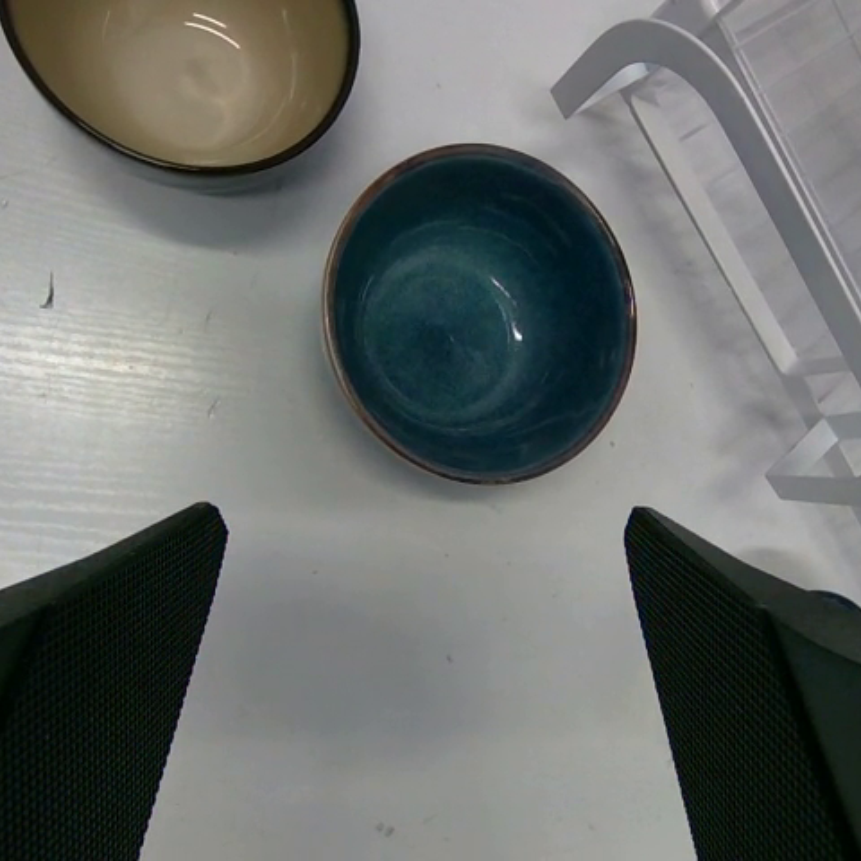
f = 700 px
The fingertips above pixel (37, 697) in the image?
Yes

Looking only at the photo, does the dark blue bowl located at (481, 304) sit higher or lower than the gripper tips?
Higher

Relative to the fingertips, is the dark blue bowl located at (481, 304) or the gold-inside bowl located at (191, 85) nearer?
The dark blue bowl

